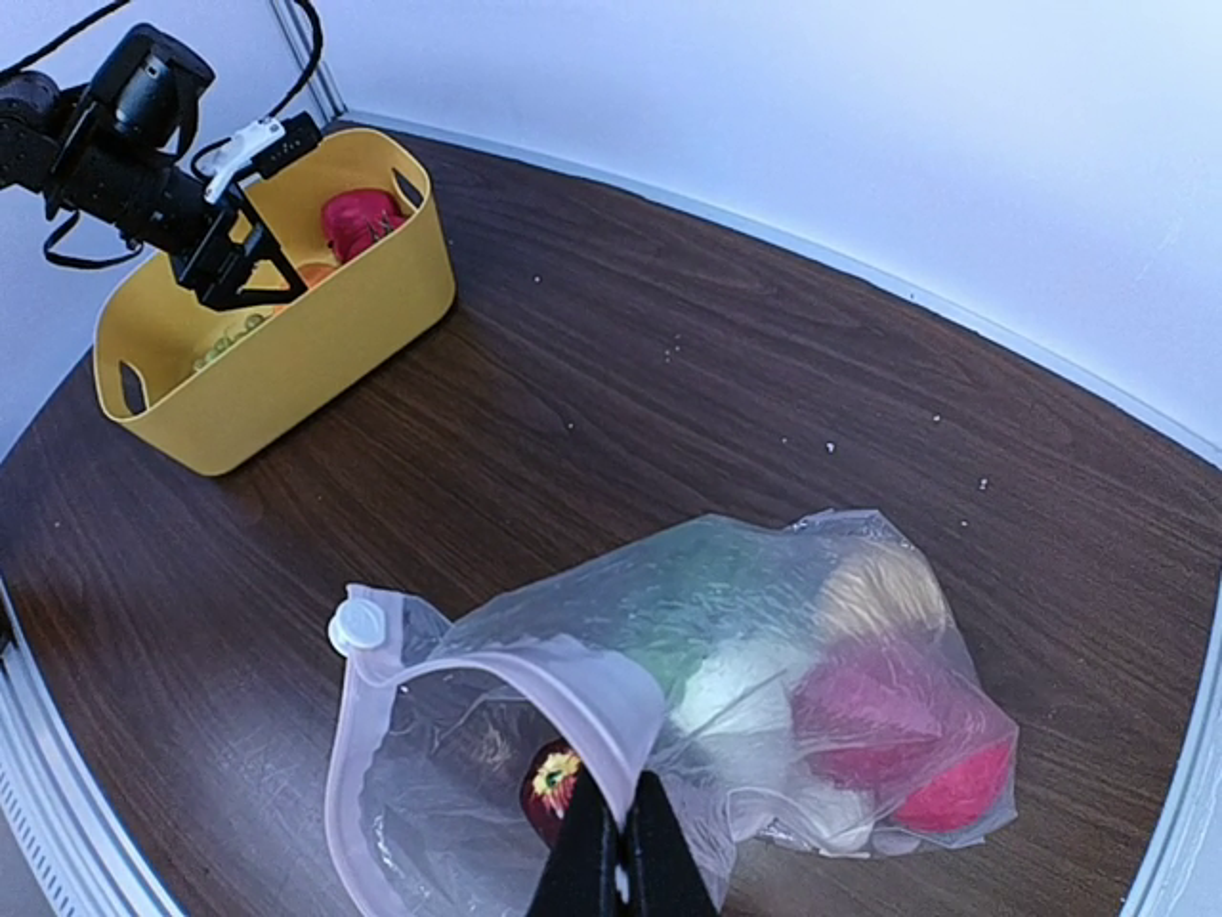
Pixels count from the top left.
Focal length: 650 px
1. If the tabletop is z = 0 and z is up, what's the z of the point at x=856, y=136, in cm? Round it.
Approximately 11 centimeters.
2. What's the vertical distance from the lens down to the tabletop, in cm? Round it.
Approximately 38 centimeters.
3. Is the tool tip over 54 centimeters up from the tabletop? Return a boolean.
False.
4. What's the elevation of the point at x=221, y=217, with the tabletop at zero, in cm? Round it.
Approximately 18 centimeters.
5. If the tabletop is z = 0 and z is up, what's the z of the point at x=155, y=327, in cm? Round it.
Approximately 7 centimeters.
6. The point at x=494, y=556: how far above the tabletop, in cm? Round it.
Approximately 0 centimeters.
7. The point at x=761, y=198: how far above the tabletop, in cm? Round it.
Approximately 2 centimeters.
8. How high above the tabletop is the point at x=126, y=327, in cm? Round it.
Approximately 9 centimeters.
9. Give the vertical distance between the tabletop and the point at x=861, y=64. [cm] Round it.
Approximately 17 centimeters.
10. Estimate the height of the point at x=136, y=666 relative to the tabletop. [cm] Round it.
Approximately 0 centimeters.
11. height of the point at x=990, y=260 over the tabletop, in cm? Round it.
Approximately 5 centimeters.
